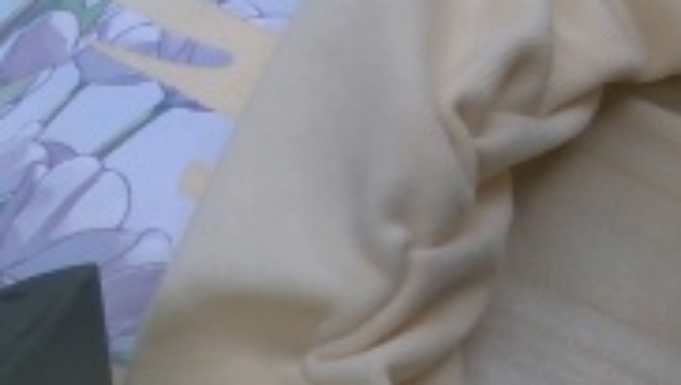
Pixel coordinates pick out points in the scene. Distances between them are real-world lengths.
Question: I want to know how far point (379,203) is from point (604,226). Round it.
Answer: roughly 4 cm

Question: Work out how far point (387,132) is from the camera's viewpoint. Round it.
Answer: roughly 9 cm

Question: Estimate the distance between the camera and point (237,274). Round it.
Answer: roughly 8 cm

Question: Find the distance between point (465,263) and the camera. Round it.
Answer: roughly 8 cm

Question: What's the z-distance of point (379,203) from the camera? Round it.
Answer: roughly 8 cm

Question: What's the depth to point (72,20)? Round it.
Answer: roughly 14 cm

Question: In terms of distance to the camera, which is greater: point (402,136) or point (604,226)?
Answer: point (604,226)

